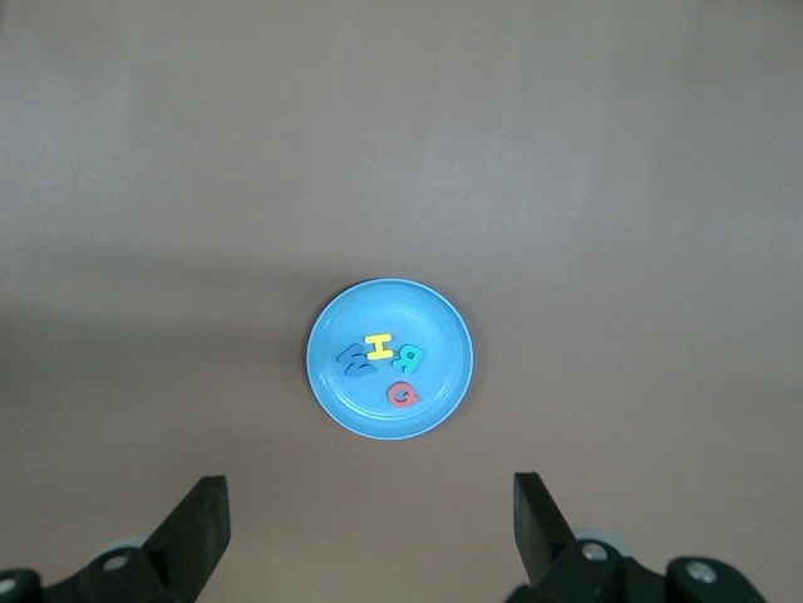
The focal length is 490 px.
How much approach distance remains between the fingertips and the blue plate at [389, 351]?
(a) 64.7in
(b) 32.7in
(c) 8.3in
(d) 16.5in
(d)
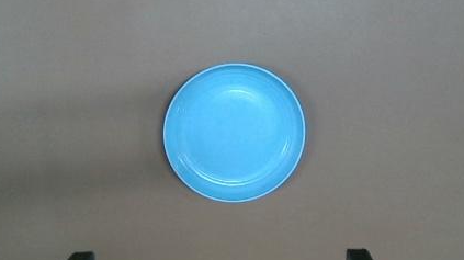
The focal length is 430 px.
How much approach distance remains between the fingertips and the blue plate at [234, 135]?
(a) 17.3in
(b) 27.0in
(a)
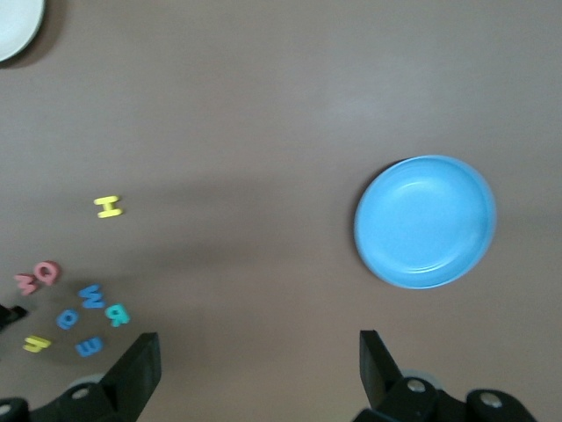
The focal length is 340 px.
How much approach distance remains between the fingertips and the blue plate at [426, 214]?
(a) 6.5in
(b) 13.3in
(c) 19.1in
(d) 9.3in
(b)
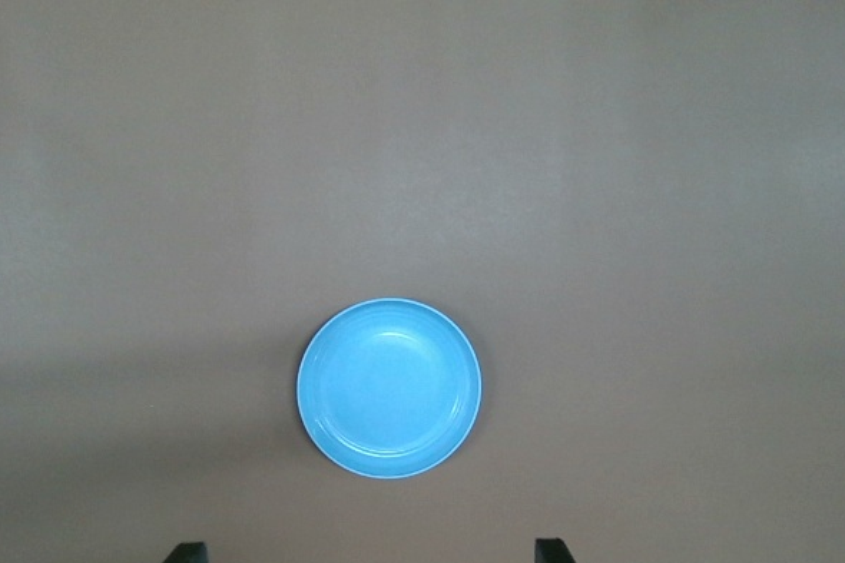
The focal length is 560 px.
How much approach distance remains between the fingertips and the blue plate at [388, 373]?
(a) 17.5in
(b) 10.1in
(a)
